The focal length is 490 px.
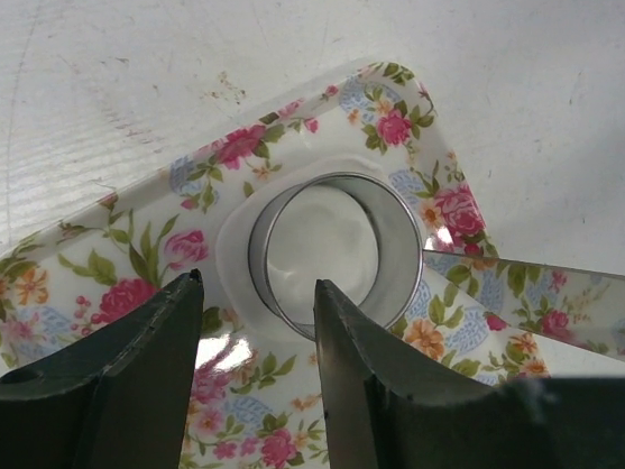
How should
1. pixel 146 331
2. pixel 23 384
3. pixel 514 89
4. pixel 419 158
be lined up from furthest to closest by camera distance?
1. pixel 514 89
2. pixel 419 158
3. pixel 146 331
4. pixel 23 384

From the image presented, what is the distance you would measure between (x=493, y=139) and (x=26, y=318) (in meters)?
0.24

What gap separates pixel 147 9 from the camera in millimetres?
202

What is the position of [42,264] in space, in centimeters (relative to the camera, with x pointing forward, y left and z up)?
(18.9, 11.0, -1.2)

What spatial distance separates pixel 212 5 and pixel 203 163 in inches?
2.88

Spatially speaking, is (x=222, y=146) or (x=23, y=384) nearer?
(x=23, y=384)

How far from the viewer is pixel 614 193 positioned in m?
0.31

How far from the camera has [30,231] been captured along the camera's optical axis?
188 millimetres

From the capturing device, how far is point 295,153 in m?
0.23

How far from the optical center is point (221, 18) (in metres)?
0.21

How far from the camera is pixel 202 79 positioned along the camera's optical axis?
212 mm

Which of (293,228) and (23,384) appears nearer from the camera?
(23,384)

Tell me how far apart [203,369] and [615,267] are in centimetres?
25.3

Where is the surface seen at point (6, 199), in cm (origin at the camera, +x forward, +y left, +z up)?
(18.4, 12.3, 1.4)

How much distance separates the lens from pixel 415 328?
253 mm

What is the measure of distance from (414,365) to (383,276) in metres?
0.16

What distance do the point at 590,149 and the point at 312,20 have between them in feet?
0.60

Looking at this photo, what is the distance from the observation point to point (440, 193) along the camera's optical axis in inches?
9.96

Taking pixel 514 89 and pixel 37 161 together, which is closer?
pixel 37 161

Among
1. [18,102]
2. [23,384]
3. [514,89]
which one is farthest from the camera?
[514,89]

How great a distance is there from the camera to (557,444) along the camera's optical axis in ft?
0.10

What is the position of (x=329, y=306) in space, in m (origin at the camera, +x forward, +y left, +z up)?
(0.116, -0.004, -0.017)

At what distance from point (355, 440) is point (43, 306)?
0.540 feet
